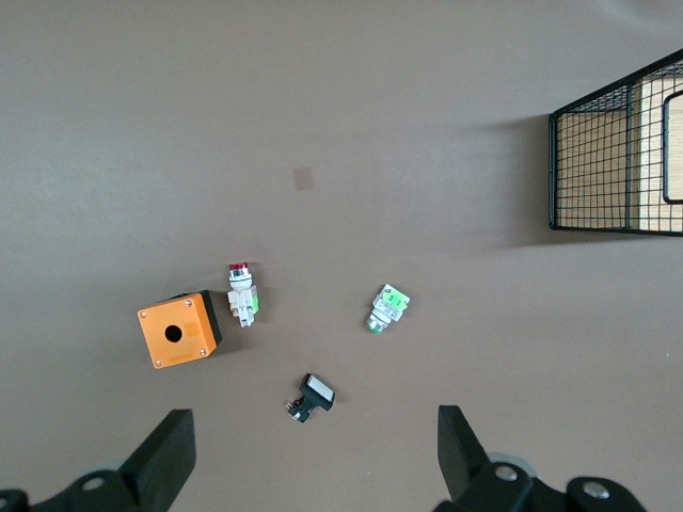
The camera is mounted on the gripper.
Q1. Q: distance between pixel (269, 376) and pixel (215, 271)? Measure in inches.
A1. Estimated: 6.5 in.

Q2. Q: distance between pixel (52, 490) and pixel (44, 67)? Measure in inches.
A2. Estimated: 23.1 in.

Q3. Q: distance between pixel (298, 43) and pixel (369, 345)? Measure in inches.
A3. Estimated: 16.4 in.

Q4. Report the depth value at pixel (369, 345). Measure in inches.
A4. The camera is 23.0 in from pixel (369, 345).

Q5. Depth of pixel (269, 376) from the viewer? Measure in inches.
A5. Pixel (269, 376) sits about 23.1 in away.

Q6. For this image, determine the depth of pixel (215, 271). Measure in inches.
A6. Maybe 22.3 in.

Q7. the depth at pixel (44, 67)? Measure in inches.
A7. The depth is 21.0 in.

